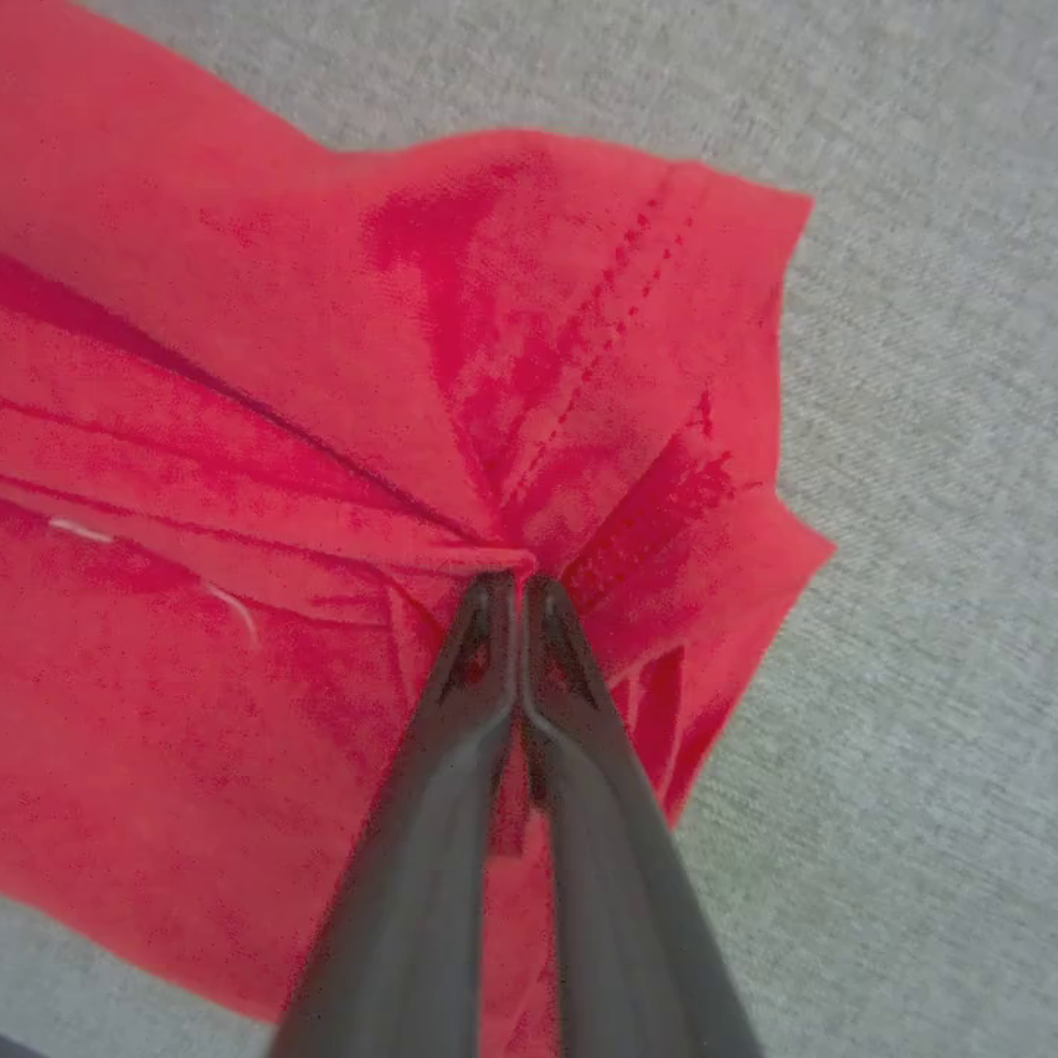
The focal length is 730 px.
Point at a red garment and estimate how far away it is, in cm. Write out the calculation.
Location: (78, 394)
Edge pixels: (28, 901), (235, 93)
Apparent span = sqrt((235 - 28)^2 + (901 - 93)^2) = 834 px
Physical span ≈ 12.4 cm
Depth = focal length * physical span / apparent span = 730 * 12.4 / 834 = 10.9 cm
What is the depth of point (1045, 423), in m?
0.110
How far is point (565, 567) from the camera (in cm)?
10.2
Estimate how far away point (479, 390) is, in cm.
9.8
